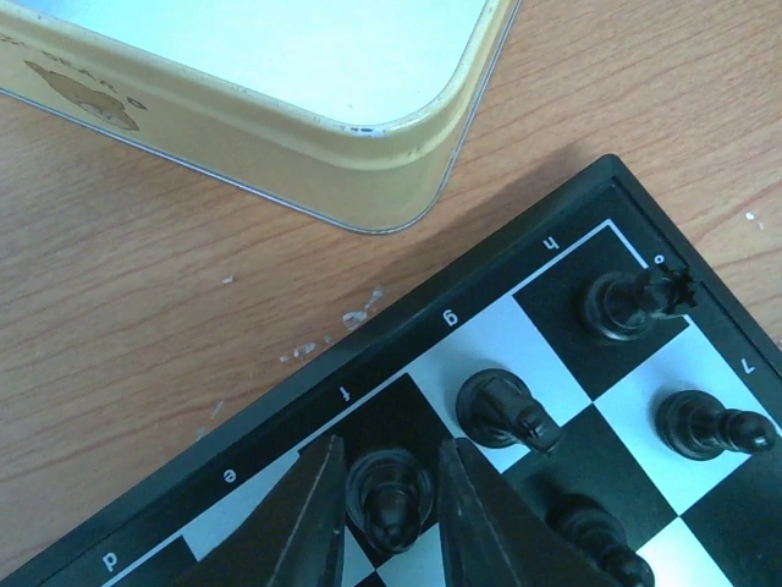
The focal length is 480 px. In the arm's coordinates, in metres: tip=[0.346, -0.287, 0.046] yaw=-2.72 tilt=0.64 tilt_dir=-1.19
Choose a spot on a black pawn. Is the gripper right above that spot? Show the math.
Black pawn: at (693, 422)
Going straight down, the gripper lands at: (392, 461)
Error right in the picture ≈ 0.066 m
Error up in the picture ≈ 0.009 m
Picture right, in the arm's axes = (cos(yaw), sin(yaw)) = (cos(-2.72), sin(-2.72)) = (-0.912, -0.409)
Picture up, in the arm's axes = (-sin(yaw), cos(yaw)) = (0.409, -0.912)
Move = error right · picture right + error up · picture up = 0.066 · (-0.912, -0.409) + 0.009 · (0.409, -0.912) = (-0.057, -0.035) m
New position = tip + move = (0.346, -0.287) + (-0.057, -0.035) = (0.289, -0.322) m
Length of the move = √((-0.057)² + (-0.035)²) = 0.067 m
Lined up (within 0.02 m)? 0.067 ≥ 0.02, so no
